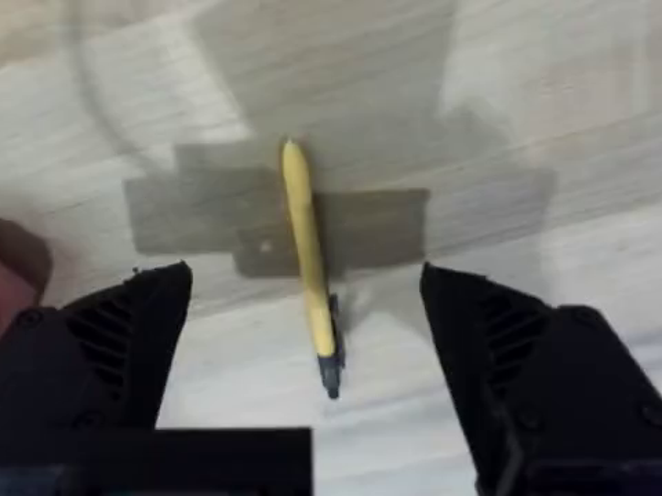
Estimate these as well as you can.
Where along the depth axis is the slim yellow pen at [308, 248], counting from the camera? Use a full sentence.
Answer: Along the camera's viewing axis, the slim yellow pen at [308, 248] is 22.7 cm out.
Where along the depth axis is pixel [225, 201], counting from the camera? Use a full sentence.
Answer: Along the camera's viewing axis, pixel [225, 201] is 22.2 cm out.
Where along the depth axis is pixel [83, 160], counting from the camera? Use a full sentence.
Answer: Along the camera's viewing axis, pixel [83, 160] is 20.8 cm out.
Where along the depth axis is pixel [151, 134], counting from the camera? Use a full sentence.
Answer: Along the camera's viewing axis, pixel [151, 134] is 20.5 cm out.
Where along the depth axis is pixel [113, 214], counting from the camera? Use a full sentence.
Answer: Along the camera's viewing axis, pixel [113, 214] is 22.2 cm out.
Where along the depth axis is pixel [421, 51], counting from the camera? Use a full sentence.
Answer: Along the camera's viewing axis, pixel [421, 51] is 19.6 cm out.
